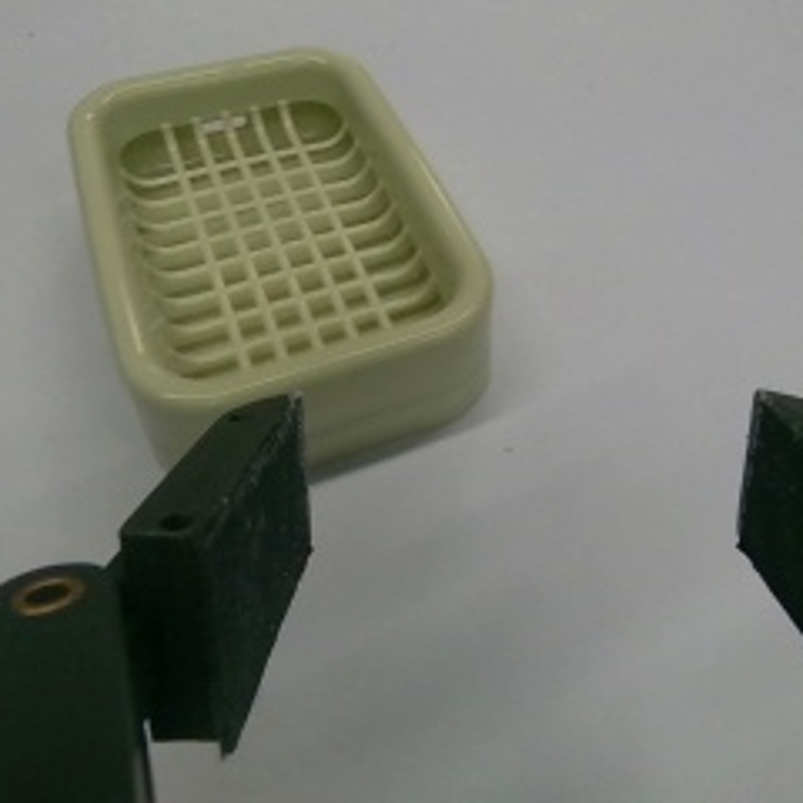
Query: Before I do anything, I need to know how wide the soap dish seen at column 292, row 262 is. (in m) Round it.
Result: 0.08 meters
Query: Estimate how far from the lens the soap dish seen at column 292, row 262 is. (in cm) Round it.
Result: 19 centimeters
